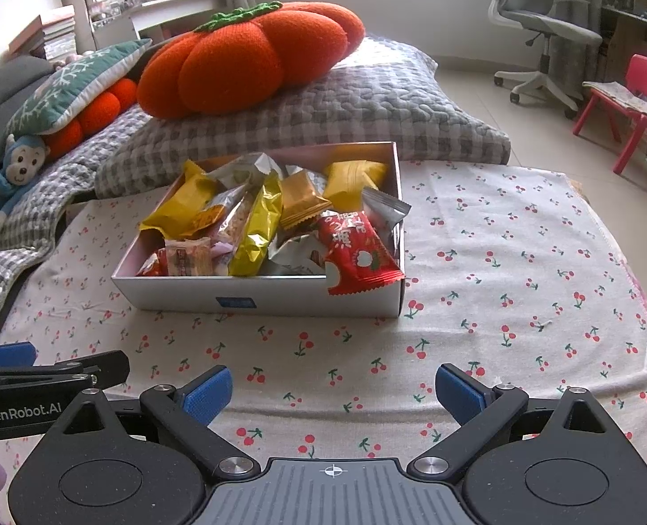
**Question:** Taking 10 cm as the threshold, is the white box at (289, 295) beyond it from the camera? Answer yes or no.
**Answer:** yes

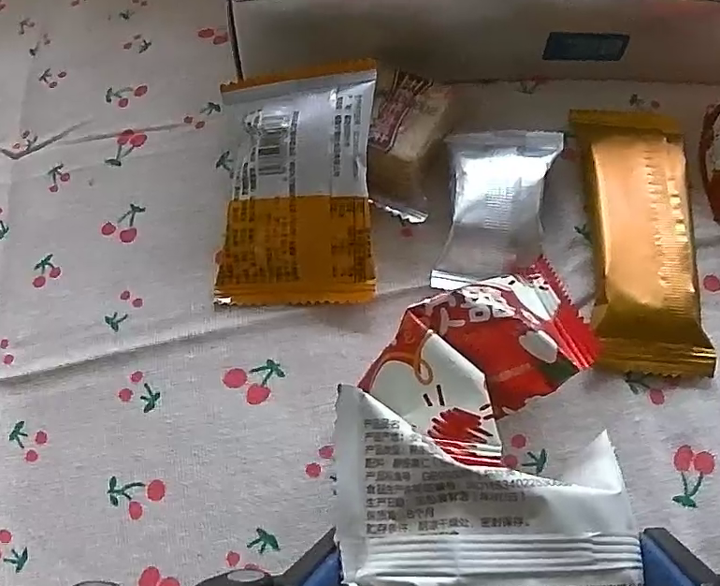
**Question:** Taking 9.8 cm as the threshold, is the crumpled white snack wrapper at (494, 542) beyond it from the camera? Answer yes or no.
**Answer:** yes

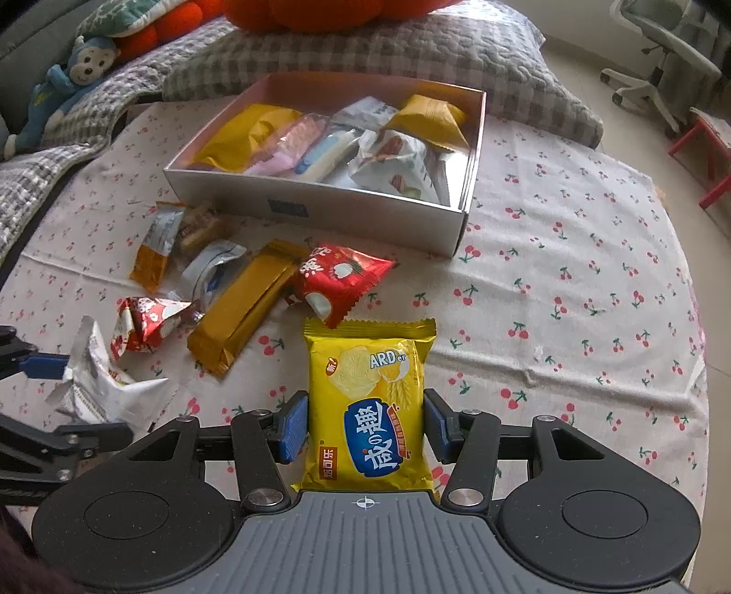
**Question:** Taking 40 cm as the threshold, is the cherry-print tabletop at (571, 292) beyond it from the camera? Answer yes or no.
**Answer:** no

